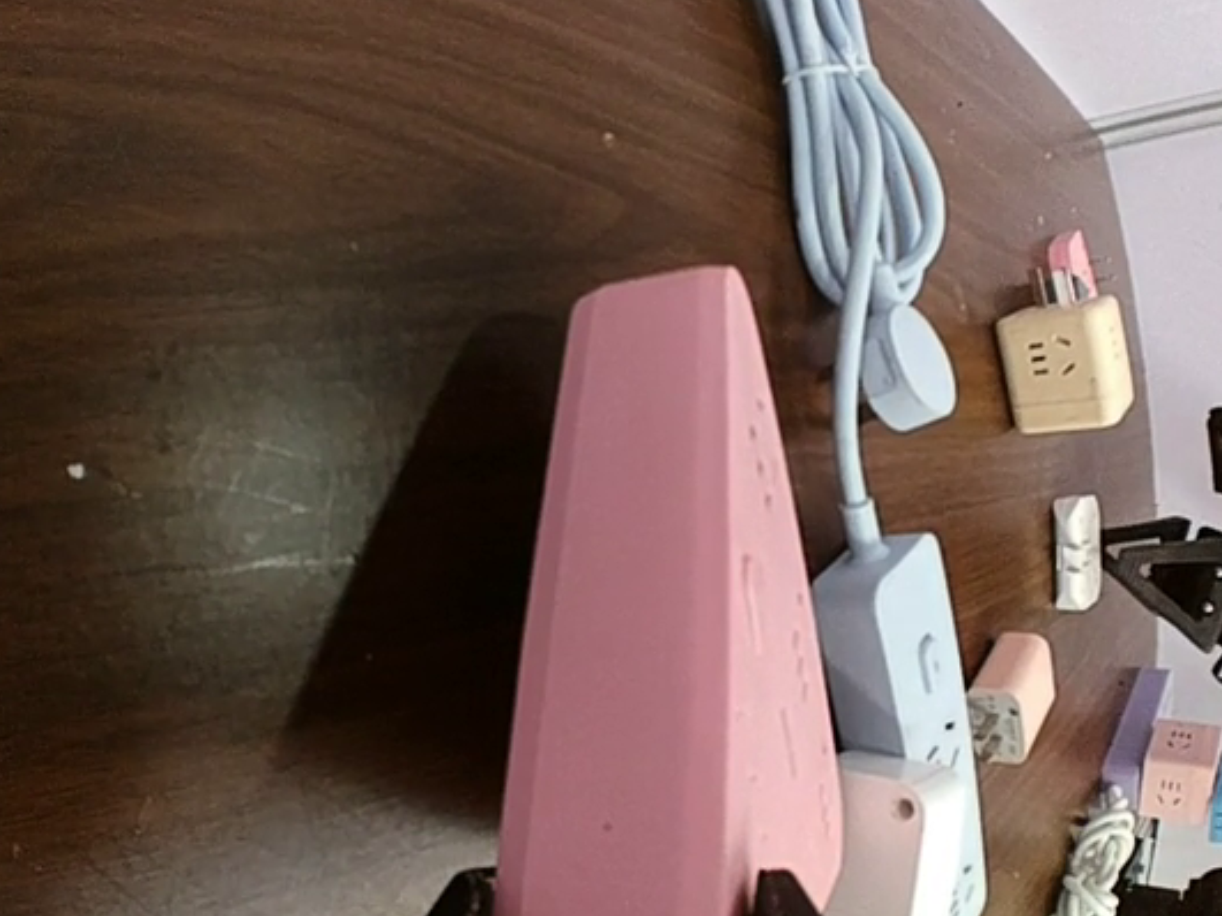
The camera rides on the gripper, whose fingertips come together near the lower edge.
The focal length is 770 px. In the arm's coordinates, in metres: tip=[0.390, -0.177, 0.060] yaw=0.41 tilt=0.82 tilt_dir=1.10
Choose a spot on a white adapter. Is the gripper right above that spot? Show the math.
White adapter: pixel (900, 806)
Where the gripper would land: (415, 791)
Offset right in the picture: about 0.120 m
Offset up in the picture: about -0.020 m
Picture right, in the arm's axes = (cos(yaw), sin(yaw)) = (cos(0.41), sin(0.41)) = (0.917, 0.399)
Picture up, in the arm's axes = (-sin(yaw), cos(yaw)) = (-0.399, 0.917)
Move = offset right * picture right + offset up * picture up = 0.120 * (0.917, 0.399) + (-0.020) * (-0.399, 0.917) = (0.118, 0.030) m
Goal = tip + move = (0.390, -0.177) + (0.118, 0.030) = (0.508, -0.147) m
Length of the move = sqrt(0.118^2 + 0.030^2) = 0.122 m
Lined up (within 0.02 m)? 0.122 >= 0.02, so no
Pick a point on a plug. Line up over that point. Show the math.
Plug: pixel (1064, 353)
Where the gripper would land: (415, 791)
Offset right in the picture: about 0.297 m
Offset up in the picture: about 0.140 m
Picture right, in the arm's axes = (cos(yaw), sin(yaw)) = (cos(0.41), sin(0.41)) = (0.917, 0.399)
Picture up, in the arm's axes = (-sin(yaw), cos(yaw)) = (-0.399, 0.917)
Move = offset right * picture right + offset up * picture up = 0.297 * (0.917, 0.399) + 0.140 * (-0.399, 0.917) = (0.216, 0.247) m
Goal = tip + move = (0.390, -0.177) + (0.216, 0.247) = (0.606, 0.070) m
Length of the move = sqrt(0.216^2 + 0.247^2) = 0.328 m
Lined up to begin with (within 0.02 m)? 0.328 >= 0.02, so no
